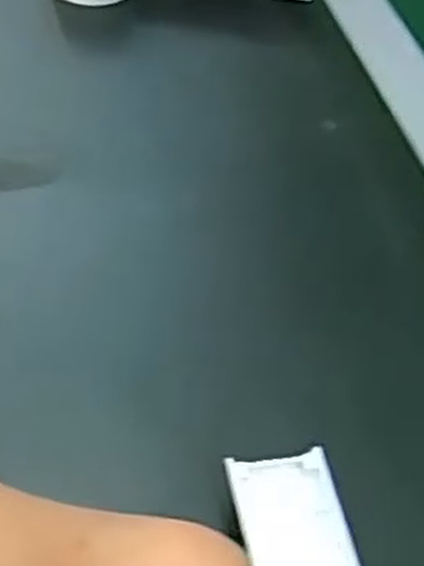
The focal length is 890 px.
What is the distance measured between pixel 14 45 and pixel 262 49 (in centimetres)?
14.4

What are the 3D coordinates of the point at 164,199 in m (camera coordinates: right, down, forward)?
(-0.023, -0.041, 0.440)

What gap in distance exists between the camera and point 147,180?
44.2cm

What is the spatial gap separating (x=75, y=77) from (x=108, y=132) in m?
0.049

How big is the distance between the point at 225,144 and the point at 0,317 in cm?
15.0

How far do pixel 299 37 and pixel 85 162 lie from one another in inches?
6.27

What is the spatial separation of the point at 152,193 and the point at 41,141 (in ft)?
0.208

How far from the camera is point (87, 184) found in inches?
17.05

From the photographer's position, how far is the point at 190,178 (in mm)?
448

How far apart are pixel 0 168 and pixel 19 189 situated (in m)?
0.018

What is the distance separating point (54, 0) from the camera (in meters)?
0.516

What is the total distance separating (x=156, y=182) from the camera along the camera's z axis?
44.2 cm

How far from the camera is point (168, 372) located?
40.8cm

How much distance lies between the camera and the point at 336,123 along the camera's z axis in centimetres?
47.9

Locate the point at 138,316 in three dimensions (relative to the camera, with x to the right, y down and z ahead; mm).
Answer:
(-34, 15, 414)

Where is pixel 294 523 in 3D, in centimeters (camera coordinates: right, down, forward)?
(2.7, 8.2, 32.6)

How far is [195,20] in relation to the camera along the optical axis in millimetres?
519

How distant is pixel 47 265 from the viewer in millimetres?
409
